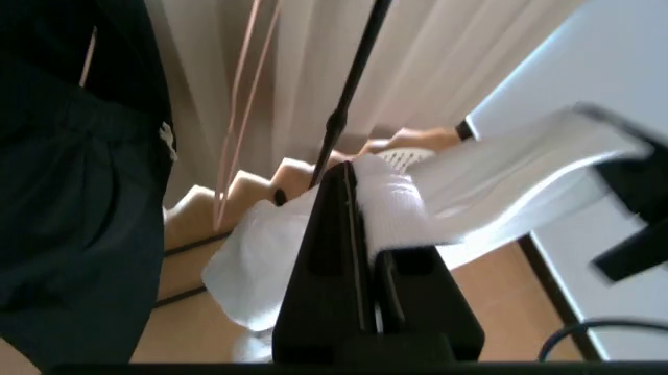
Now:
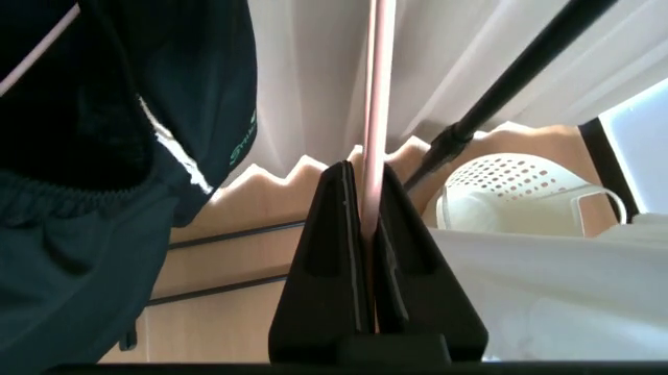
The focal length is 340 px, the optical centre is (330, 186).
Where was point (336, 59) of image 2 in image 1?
[258, 85]
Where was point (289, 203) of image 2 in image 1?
[231, 216]
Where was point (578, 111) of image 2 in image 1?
[450, 115]
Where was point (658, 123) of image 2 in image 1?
[500, 118]
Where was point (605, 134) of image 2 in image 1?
[472, 131]
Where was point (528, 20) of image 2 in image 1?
[391, 49]
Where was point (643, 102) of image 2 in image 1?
[489, 104]
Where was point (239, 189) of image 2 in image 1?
[184, 208]
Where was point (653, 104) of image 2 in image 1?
[495, 105]
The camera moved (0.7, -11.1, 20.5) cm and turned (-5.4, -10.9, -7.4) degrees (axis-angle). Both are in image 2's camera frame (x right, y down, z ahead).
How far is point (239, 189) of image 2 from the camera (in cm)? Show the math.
Match in image 1: (184, 208)
Lens distortion: small
Without the rotation = (184, 208) rotated by (5.4, 10.9, 7.4) degrees = (256, 162)
Disparity in y = 162 - 189 = -27 px
Pixels from centre = 162 - 186 = -24 px
Depth = (focal length · move down - pixels from centre · move ahead) / disparity = (340 · (-11.1) - (-24) · 20.5) / (-27) = (-3774 - (-492)) / (-27) = -3282 / (-27) = 121.6 cm
